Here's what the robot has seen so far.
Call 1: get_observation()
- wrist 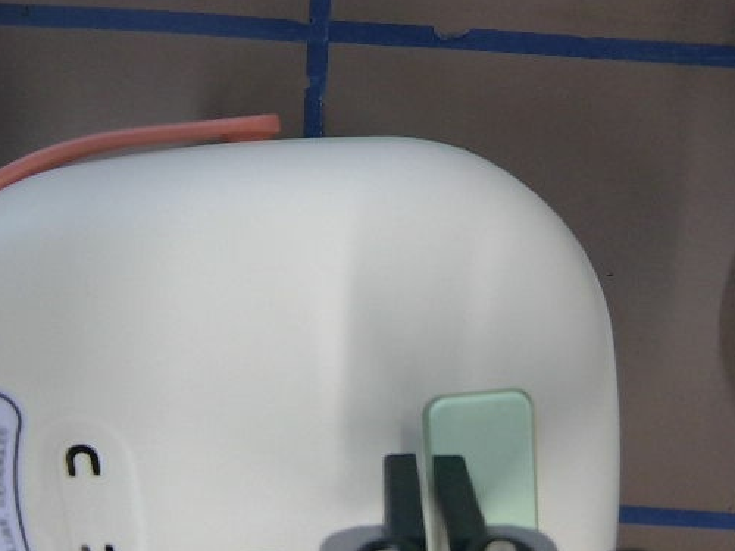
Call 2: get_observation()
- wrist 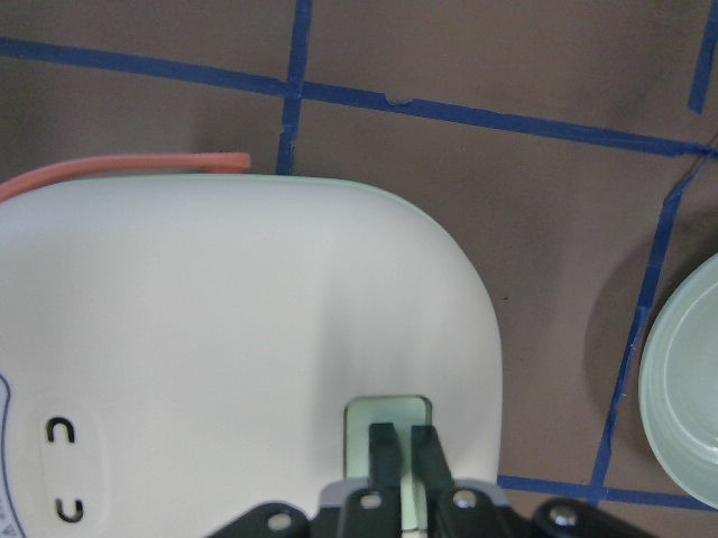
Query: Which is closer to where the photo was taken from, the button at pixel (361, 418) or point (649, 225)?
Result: the button at pixel (361, 418)
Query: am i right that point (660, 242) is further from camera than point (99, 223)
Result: yes
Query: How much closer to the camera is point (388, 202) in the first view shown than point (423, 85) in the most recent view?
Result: 0.148 metres
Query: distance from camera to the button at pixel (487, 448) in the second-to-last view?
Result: 0.161 metres
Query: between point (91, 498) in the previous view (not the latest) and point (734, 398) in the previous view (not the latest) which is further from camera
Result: point (734, 398) in the previous view (not the latest)
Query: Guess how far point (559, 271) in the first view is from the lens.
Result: 0.170 metres
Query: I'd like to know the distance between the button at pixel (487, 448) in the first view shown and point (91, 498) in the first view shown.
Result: 0.095 metres
